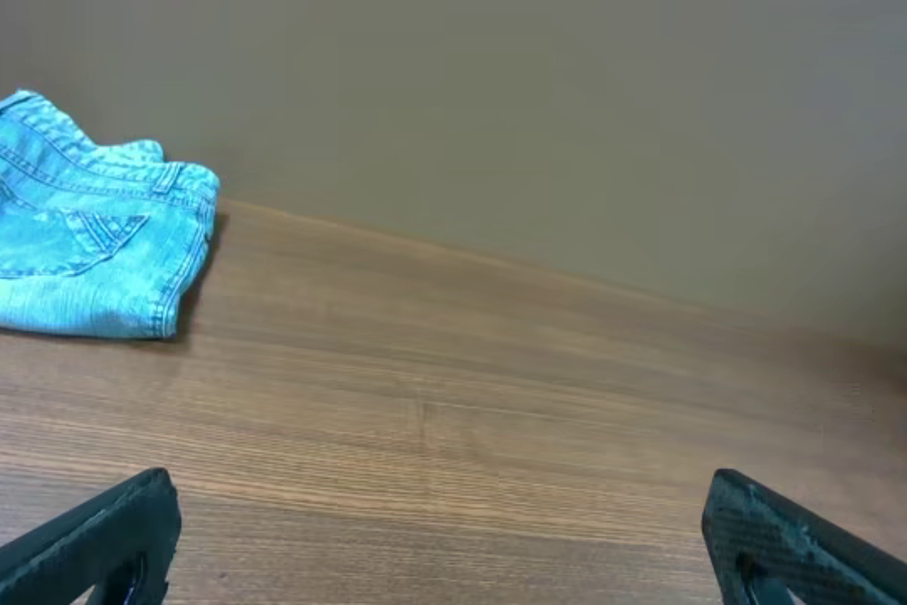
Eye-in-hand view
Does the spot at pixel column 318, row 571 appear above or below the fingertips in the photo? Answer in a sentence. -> The spot at pixel column 318, row 571 appears below the fingertips in the photo.
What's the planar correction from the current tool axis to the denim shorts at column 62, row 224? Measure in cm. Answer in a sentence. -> Shift 29.6 centimetres to the left and 5.6 centimetres down.
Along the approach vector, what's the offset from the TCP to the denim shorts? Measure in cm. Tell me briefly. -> About 33.0 centimetres along the axis.
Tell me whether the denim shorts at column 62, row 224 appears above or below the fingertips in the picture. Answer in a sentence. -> In the picture, the denim shorts at column 62, row 224 is above the fingertips.
